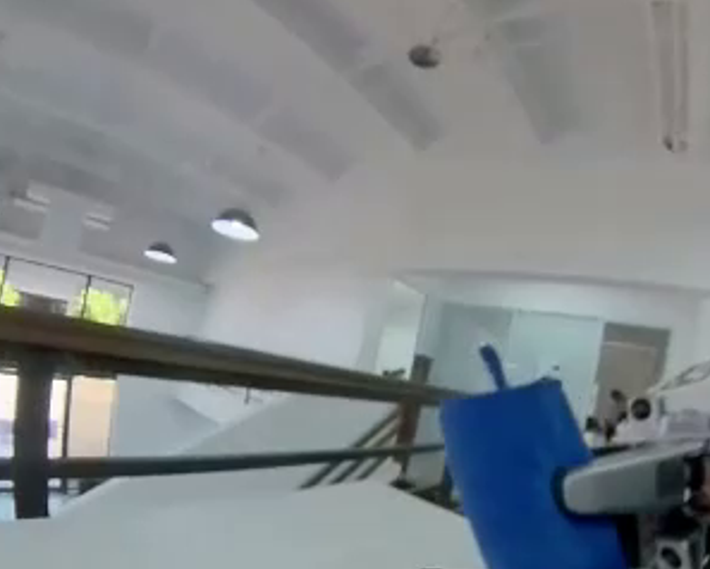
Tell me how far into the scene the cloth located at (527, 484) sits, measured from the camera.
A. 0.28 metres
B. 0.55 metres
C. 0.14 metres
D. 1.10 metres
C.
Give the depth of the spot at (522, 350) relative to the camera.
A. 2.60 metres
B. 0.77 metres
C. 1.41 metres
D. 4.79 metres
D.
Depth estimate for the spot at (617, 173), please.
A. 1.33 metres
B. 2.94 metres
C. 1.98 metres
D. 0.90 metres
B.
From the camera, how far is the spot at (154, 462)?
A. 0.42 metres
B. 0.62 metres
B.
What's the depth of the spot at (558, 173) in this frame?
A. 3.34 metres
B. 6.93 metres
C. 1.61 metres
A.
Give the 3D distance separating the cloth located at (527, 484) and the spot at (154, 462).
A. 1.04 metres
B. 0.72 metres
B.
